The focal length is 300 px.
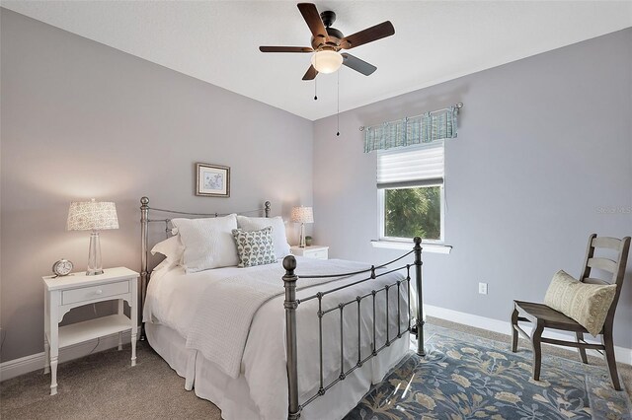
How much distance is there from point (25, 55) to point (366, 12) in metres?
2.67

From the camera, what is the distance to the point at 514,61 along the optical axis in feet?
9.70

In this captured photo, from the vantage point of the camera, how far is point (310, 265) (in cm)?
263

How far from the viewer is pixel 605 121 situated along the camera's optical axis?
2.51 m

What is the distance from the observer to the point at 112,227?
93.4 inches

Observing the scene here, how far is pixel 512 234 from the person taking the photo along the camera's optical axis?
9.74 ft

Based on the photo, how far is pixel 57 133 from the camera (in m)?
2.44

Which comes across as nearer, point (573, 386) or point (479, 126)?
point (573, 386)

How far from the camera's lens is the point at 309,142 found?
187 inches

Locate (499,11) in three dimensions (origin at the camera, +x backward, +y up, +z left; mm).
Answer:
(-2248, 1510, -1390)

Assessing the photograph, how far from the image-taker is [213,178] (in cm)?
349

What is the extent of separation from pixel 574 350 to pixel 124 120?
462 centimetres

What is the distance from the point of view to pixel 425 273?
3594 mm

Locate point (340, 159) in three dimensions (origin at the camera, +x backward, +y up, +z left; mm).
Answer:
(-4422, 759, -361)

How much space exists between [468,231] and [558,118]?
132cm

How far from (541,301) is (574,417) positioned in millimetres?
1241

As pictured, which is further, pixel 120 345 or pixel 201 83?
pixel 201 83

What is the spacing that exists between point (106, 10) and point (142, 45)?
450mm

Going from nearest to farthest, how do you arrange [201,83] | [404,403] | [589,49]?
[404,403]
[589,49]
[201,83]

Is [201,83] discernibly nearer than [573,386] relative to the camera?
No

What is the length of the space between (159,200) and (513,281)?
12.1ft

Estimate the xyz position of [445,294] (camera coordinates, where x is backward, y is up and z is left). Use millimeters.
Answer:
(-3420, -975, -1499)

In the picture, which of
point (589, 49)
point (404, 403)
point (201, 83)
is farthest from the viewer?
point (201, 83)
